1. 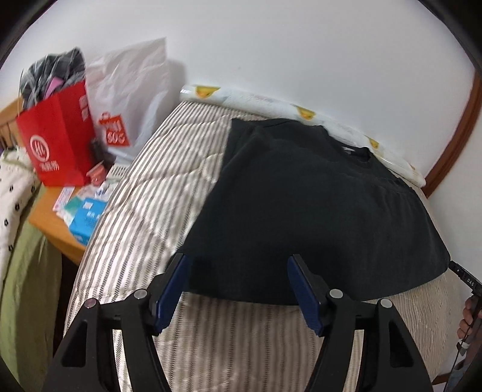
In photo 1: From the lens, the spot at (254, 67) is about 34.9 cm away.
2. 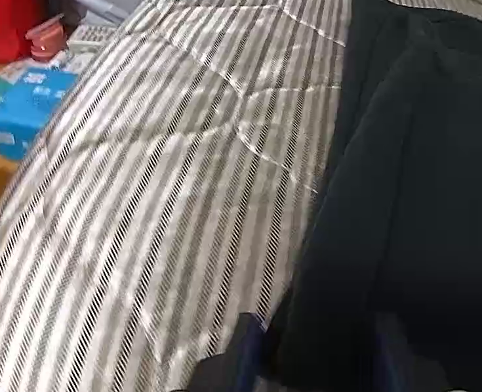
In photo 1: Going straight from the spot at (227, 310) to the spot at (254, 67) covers 47.3 cm.
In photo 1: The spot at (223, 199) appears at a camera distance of 18.4 cm.
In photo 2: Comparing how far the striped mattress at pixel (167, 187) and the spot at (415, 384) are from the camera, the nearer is the spot at (415, 384).
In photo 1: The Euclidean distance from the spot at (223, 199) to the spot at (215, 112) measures 26.9 cm.
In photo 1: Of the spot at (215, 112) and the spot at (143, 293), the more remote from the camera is the spot at (215, 112).
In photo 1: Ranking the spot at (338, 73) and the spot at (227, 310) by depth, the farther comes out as the spot at (338, 73).
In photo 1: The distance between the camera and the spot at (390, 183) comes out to 32.8 cm.
